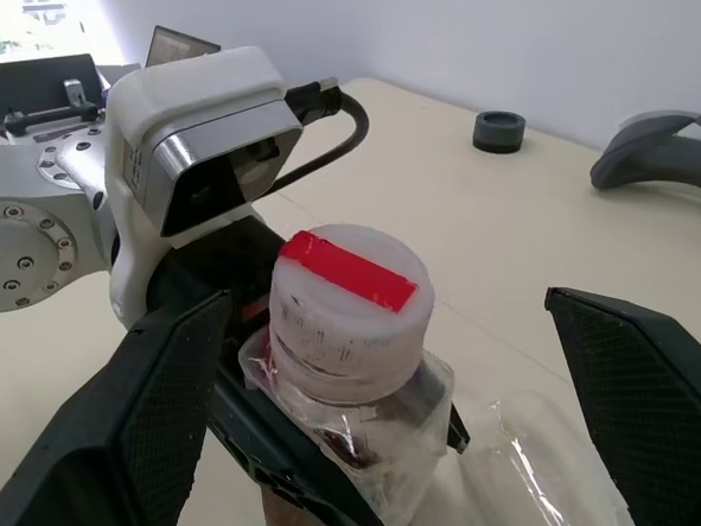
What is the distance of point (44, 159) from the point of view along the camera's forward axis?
0.613 feet

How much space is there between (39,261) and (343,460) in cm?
15.4

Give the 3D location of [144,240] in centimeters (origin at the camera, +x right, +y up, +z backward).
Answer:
(-6.3, 0.7, -14.1)

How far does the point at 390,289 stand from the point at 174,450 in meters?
0.06

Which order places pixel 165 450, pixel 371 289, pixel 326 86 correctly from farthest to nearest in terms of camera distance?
1. pixel 326 86
2. pixel 371 289
3. pixel 165 450

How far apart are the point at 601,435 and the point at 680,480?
1.9 centimetres

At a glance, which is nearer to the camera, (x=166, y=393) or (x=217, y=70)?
(x=166, y=393)

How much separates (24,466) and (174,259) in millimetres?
98

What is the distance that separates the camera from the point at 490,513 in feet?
0.79

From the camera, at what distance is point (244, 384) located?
12.7 cm

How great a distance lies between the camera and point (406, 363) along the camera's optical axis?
0.11 m

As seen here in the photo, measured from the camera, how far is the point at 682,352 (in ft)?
0.23

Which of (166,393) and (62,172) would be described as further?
(62,172)

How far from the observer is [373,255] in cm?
11.6

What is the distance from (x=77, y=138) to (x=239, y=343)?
0.407 ft

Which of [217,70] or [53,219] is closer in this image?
[217,70]

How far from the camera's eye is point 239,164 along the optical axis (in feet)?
0.40

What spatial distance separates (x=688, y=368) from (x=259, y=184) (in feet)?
0.38

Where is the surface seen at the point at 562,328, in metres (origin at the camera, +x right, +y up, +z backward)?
(0.045, -0.014, -0.099)

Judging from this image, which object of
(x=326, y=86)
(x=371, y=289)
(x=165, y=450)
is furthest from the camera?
(x=326, y=86)

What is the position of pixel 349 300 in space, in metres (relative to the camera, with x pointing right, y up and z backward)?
(0.000, -0.009, -0.105)

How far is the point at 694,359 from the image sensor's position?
2.72 inches

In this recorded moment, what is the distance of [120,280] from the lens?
151 millimetres
